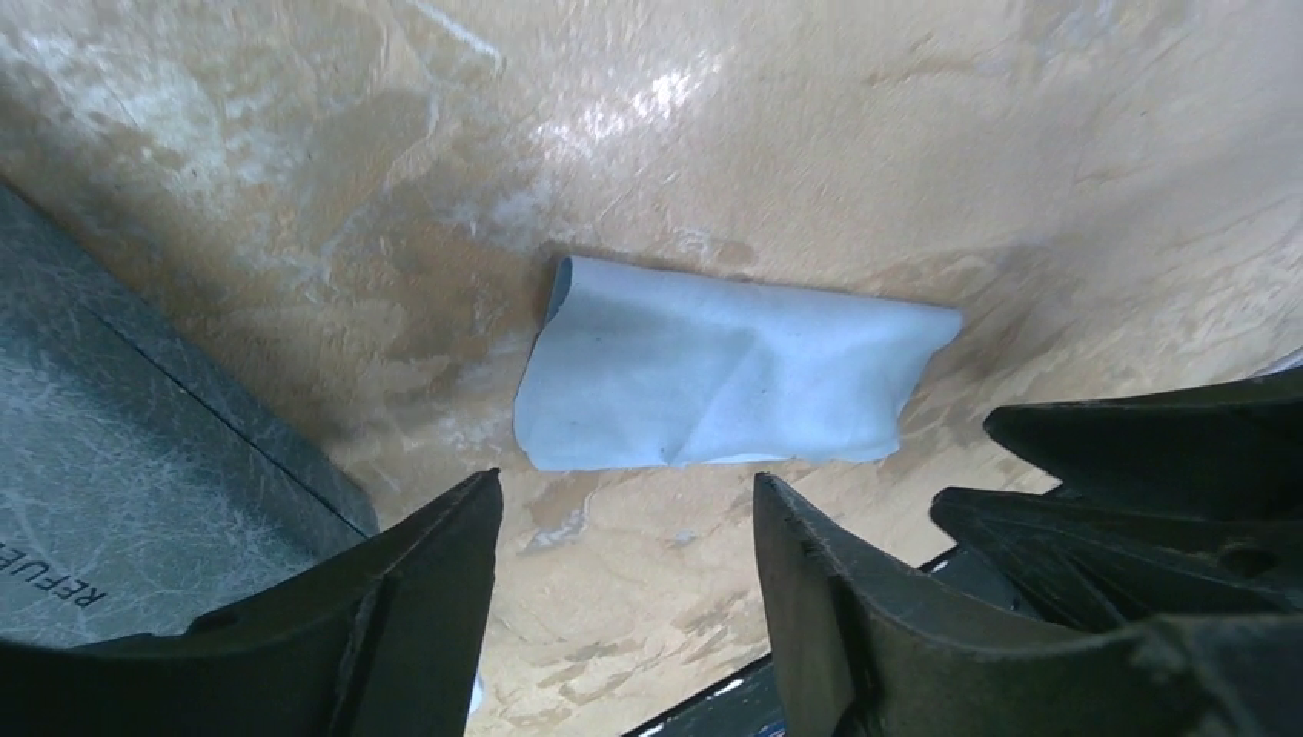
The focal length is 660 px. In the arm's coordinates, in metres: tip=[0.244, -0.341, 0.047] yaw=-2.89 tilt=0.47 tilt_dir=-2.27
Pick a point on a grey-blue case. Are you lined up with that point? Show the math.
Grey-blue case: at (123, 492)
Going straight down, the gripper lands at: (580, 398)
Error right in the image ≈ -0.086 m
Error up in the image ≈ 0.026 m (measured in the arm's xy plane; from this camera angle, the point appears below the landing spot)
Image right, in the arm's axes = (cos(yaw), sin(yaw)) = (cos(-2.89), sin(-2.89)) = (-0.969, -0.249)
Image up, in the arm's axes = (-sin(yaw), cos(yaw)) = (0.249, -0.969)
Move = error right × image right + error up × image up = -0.086 × (-0.969, -0.249) + 0.026 × (0.249, -0.969) = (0.090, -0.004) m
New position = tip + move = (0.244, -0.341) + (0.090, -0.004) = (0.334, -0.345) m
Length of the move = √(0.090² + (-0.004)²) = 0.090 m
Lined up (within 0.02 m)? 0.090 ≥ 0.02, so no
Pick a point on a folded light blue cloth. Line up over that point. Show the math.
Folded light blue cloth: at (722, 384)
Going straight down, the gripper lands at: (580, 398)
Error right in the image ≈ 0.038 m
Error up in the image ≈ 0.000 m
Image right, in the arm's axes = (cos(yaw), sin(yaw)) = (cos(-2.89), sin(-2.89)) = (-0.969, -0.249)
Image up, in the arm's axes = (-sin(yaw), cos(yaw)) = (0.249, -0.969)
Move = error right × image right + error up × image up = 0.038 × (-0.969, -0.249) + 0.000 × (0.249, -0.969) = (-0.037, -0.009) m
New position = tip + move = (0.244, -0.341) + (-0.037, -0.009) = (0.207, -0.350) m
Length of the move = √((-0.037)² + (-0.009)²) = 0.038 m
Lined up already (within 0.02 m)? 0.038 ≥ 0.02, so no
